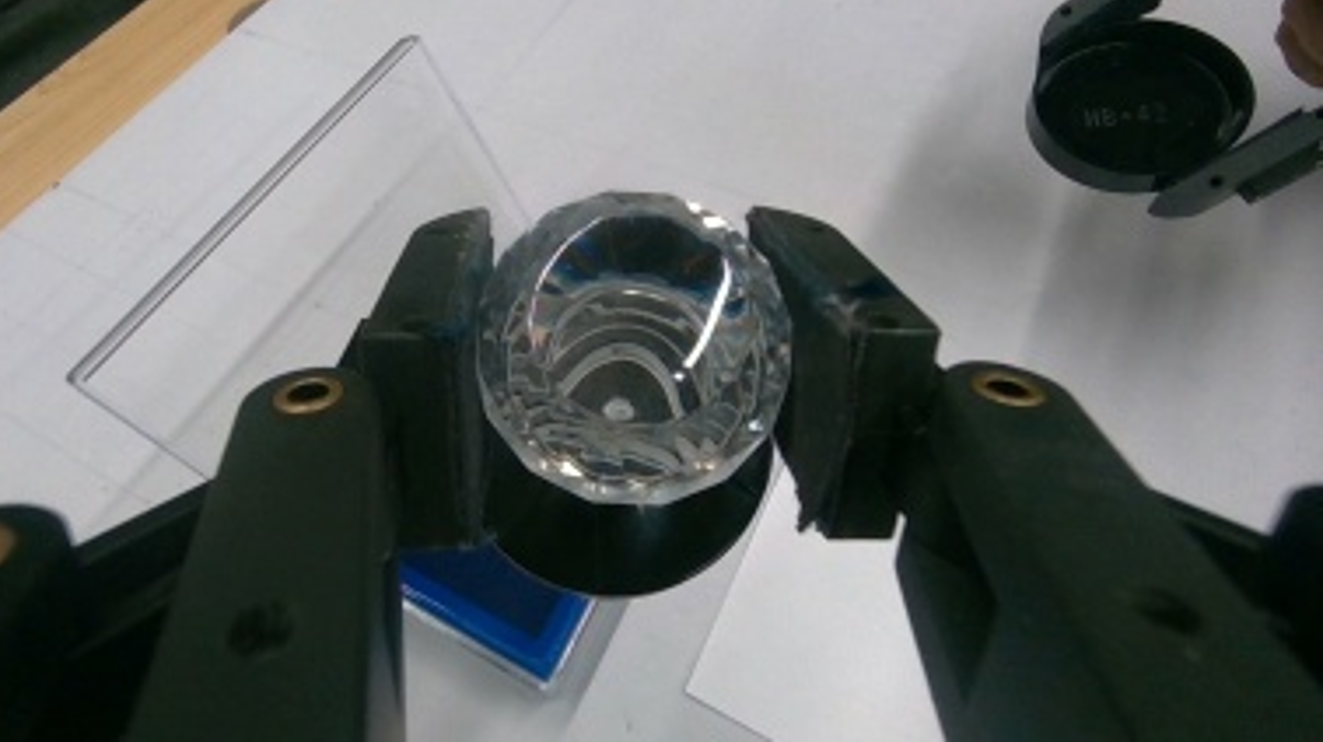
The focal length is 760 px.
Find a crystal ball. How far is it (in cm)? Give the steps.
Pixel: (635, 330)
Edges: (635, 194), (635, 502)
Apparent span = 502 - 194 = 308 px
Real span ≈ 3.9 cm
Depth = focal length · real span / apparent span = 760 · 3.9 / 308 = 9.6 cm
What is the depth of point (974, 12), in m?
0.363
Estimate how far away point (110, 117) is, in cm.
38.8
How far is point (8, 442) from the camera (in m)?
0.270
